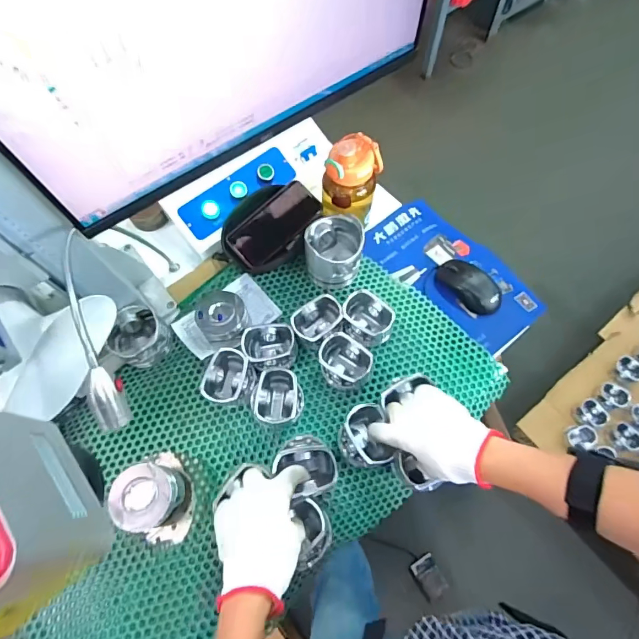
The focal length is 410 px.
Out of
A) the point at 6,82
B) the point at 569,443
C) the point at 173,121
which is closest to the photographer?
the point at 6,82

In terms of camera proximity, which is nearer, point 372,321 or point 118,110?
point 118,110

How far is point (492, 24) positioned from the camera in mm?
1807

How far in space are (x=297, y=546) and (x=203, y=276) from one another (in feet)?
1.534

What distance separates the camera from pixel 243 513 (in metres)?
0.457

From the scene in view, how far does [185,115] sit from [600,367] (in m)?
1.250

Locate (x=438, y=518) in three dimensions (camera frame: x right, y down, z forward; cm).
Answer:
(35.4, 59.1, 123.0)

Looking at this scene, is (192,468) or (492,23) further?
(492,23)

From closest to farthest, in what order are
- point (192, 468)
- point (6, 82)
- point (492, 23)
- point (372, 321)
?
1. point (6, 82)
2. point (192, 468)
3. point (372, 321)
4. point (492, 23)

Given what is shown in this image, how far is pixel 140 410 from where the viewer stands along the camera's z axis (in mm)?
601

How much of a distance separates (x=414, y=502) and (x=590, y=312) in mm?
808

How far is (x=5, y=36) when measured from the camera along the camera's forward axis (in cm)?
29.7

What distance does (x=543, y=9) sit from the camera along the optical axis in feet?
6.102

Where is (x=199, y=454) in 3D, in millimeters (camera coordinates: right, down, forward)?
(-168, 188, 578)

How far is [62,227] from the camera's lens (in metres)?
0.483

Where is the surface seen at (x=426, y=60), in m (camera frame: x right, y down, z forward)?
(0.451, -1.090, 1.742)

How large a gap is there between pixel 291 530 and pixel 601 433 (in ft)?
3.357

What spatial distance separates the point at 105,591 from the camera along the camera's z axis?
516 mm

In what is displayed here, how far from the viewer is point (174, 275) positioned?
0.737 metres

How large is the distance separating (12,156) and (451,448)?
51.8cm

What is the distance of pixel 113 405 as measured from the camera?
39.3cm

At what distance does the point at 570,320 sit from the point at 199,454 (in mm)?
1236

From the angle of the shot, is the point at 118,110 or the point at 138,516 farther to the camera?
the point at 138,516
